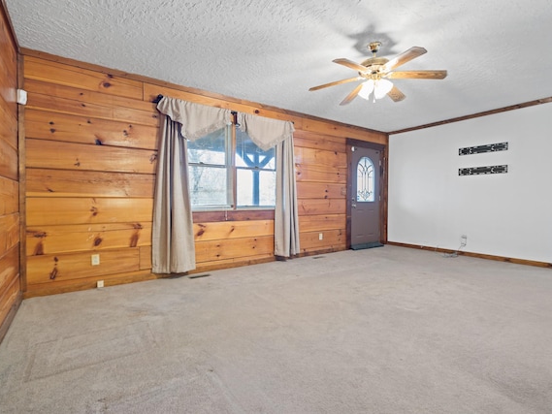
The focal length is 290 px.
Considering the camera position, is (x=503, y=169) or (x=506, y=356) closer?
(x=506, y=356)

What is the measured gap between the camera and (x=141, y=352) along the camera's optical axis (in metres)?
1.86

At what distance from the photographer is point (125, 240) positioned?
3.35 meters

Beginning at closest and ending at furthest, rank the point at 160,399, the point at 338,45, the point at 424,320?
the point at 160,399, the point at 424,320, the point at 338,45

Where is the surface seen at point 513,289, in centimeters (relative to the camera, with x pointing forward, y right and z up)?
(298, 252, -87)

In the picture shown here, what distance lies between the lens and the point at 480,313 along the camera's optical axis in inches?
92.5

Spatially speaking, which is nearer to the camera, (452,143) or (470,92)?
(470,92)

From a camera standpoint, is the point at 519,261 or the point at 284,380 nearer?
the point at 284,380

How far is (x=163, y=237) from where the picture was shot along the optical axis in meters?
3.52

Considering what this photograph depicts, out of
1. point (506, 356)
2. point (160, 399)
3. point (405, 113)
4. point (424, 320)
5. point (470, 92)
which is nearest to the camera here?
point (160, 399)

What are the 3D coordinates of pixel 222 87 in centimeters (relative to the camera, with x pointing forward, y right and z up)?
(372, -67, 151)

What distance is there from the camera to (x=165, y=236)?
3.51m

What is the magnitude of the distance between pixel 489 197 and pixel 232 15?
4.58 meters

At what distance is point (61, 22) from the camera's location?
2427mm

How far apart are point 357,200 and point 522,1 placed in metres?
3.86

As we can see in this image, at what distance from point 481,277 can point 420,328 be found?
1967 mm

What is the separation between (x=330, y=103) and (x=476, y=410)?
382 cm

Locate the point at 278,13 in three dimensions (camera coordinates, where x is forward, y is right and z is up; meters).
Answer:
(2.22, 0.03, 1.48)

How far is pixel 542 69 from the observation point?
306cm

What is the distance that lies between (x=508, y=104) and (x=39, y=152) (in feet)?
19.5

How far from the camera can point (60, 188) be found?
3.01 meters

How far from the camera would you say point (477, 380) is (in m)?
1.49

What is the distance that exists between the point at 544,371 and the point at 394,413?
992 mm
